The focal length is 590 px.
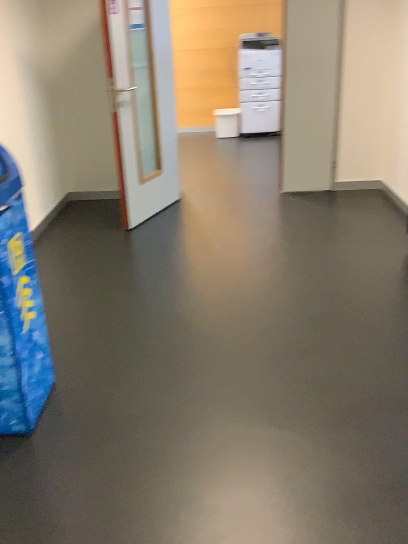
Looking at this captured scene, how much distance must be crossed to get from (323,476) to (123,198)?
2.82 m

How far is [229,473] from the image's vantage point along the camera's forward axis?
202cm

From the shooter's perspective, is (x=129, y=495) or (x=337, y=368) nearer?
(x=129, y=495)

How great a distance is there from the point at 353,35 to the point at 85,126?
2.29m

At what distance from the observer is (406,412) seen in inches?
89.6

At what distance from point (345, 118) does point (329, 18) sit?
2.61ft

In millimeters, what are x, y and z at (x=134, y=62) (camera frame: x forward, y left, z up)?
(4446, 524, 1583)

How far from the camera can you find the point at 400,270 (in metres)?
3.47

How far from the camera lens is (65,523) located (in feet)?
6.04

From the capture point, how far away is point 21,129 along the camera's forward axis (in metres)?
4.34

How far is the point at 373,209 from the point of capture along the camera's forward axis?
15.1 ft

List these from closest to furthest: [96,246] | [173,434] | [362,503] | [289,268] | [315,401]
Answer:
[362,503], [173,434], [315,401], [289,268], [96,246]

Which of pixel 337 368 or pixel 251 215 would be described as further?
pixel 251 215

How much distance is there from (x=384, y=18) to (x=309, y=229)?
5.24 ft

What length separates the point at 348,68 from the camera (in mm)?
4774

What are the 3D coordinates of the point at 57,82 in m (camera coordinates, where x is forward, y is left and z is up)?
(4.86, 1.22, 1.57)

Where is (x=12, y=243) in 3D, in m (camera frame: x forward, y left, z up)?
(2.19, 0.71, 0.11)

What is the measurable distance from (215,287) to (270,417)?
1.25 metres

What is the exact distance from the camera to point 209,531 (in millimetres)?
1788

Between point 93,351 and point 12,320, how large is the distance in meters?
0.67

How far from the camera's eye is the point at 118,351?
2.82 meters

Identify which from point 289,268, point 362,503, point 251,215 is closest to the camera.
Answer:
point 362,503

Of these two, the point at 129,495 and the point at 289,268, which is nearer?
the point at 129,495
